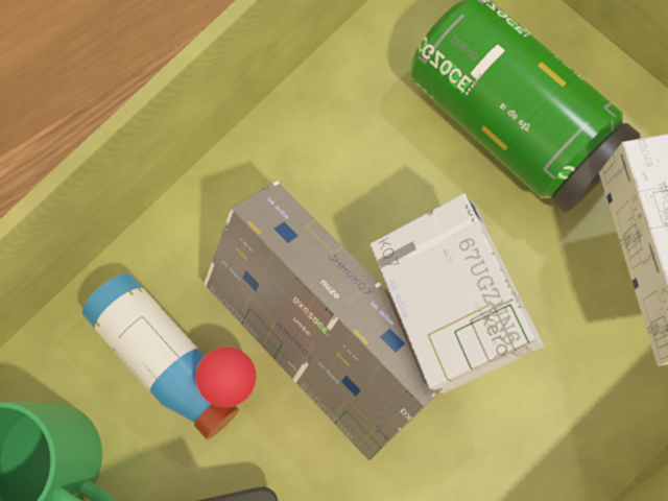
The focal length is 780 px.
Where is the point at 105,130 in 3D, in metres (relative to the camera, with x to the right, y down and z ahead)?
(-0.141, -0.074, 0.481)

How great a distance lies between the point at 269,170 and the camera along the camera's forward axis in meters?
0.588

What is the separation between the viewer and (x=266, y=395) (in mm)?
555

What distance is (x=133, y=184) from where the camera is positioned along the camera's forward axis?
0.546m

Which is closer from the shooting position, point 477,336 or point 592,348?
point 477,336

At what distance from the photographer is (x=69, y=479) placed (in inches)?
19.99

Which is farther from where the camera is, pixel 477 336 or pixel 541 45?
pixel 541 45

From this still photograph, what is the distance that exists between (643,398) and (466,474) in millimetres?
132

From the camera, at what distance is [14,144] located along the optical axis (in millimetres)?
1591

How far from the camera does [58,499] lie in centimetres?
48.9

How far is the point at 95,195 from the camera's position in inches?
20.45

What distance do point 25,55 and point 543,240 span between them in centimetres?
139.4

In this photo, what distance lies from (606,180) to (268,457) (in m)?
0.294

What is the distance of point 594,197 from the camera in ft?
1.835

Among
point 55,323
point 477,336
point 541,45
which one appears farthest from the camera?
point 55,323

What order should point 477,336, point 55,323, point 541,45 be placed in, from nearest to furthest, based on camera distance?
1. point 477,336
2. point 541,45
3. point 55,323

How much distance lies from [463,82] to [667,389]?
0.250 m

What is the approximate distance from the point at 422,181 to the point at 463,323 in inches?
6.24

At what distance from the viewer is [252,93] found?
57.8 cm

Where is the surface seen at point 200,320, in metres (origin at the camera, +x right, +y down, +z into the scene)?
(-0.098, 0.052, 0.571)

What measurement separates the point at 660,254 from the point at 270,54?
0.968 ft

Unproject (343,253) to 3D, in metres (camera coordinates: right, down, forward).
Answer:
(0.006, 0.002, 0.490)

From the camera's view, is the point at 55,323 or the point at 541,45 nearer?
the point at 541,45
